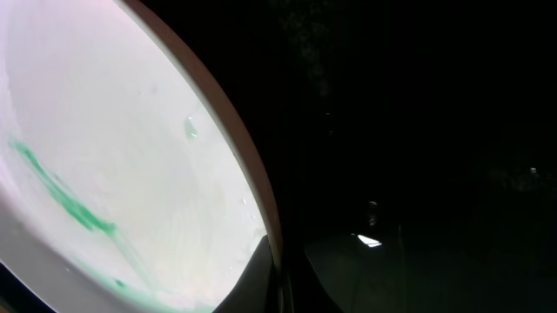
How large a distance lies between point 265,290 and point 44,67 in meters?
0.138

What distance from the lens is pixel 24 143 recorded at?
15.4 cm

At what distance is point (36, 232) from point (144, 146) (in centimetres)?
12.5

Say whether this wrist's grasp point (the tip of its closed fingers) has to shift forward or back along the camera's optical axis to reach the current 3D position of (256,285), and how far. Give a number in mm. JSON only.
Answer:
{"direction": "back", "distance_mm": 30}

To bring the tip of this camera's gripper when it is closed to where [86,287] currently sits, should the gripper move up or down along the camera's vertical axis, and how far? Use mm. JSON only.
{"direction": "down", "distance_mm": 50}

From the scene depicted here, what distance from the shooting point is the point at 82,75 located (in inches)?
4.69

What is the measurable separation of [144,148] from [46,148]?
0.228 ft

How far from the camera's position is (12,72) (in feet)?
0.435

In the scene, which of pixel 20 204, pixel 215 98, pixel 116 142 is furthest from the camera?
pixel 20 204

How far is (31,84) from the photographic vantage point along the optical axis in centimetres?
13.3

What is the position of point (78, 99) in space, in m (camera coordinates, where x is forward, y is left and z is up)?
(0.126, 0.089, 0.025)

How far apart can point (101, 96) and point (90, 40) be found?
2.3 cm

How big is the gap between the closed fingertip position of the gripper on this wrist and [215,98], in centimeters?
5.8

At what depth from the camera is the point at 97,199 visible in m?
0.152

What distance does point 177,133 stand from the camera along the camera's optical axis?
4.44 inches

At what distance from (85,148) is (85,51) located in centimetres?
4.9

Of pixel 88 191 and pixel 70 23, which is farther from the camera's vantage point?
pixel 88 191

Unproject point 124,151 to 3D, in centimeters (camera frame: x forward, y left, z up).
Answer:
(12.9, 6.9, 0.2)

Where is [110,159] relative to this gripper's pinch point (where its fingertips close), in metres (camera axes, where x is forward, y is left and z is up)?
(0.041, 0.080, 0.033)

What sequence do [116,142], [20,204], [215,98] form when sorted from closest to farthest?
1. [215,98]
2. [116,142]
3. [20,204]

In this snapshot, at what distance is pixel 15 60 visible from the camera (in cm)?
12.9

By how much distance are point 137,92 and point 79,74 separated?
0.031 meters

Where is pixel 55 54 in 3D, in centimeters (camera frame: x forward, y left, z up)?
(12.0, 9.4, 4.3)

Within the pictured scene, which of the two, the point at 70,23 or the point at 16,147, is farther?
the point at 16,147

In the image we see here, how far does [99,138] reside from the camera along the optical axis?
0.132m

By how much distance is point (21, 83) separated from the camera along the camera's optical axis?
135 mm

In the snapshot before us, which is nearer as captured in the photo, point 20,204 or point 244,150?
point 244,150
